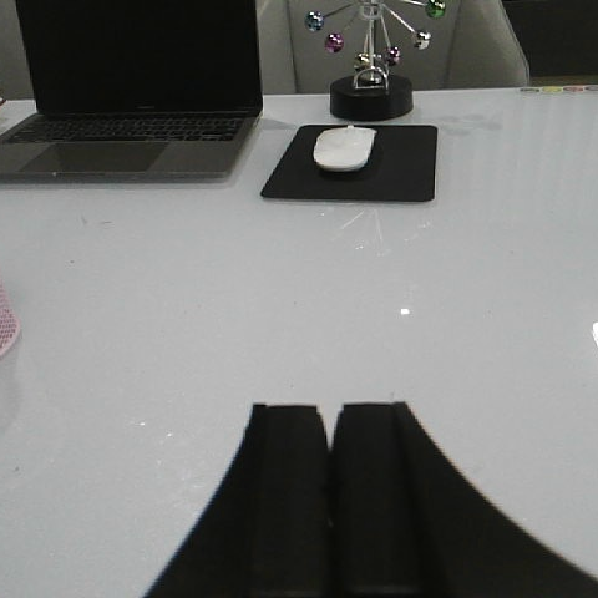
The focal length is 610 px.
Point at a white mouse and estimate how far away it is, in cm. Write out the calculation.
Position in the image: (341, 150)
Edge pixels: (316, 143), (370, 153)
Apparent size = √((370 - 316)² + (153 - 143)²) = 55 px
Real size ≈ 5.8 cm
Depth = focal length × real size / apparent size = 610 × 5.8 / 55 = 64.3 cm
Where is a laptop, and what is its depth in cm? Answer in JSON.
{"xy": [147, 92], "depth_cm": 79.1}
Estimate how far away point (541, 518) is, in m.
0.28
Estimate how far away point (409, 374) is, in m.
0.36
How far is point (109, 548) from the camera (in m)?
0.28
